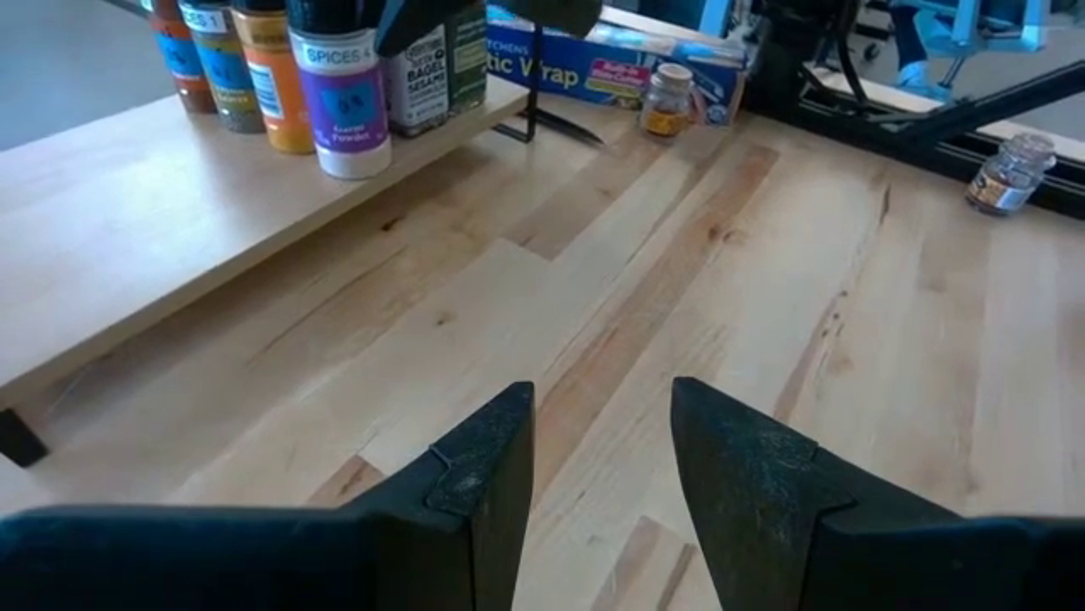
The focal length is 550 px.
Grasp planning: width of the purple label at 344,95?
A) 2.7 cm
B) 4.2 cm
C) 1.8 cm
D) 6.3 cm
B
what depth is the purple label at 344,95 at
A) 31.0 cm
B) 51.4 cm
A
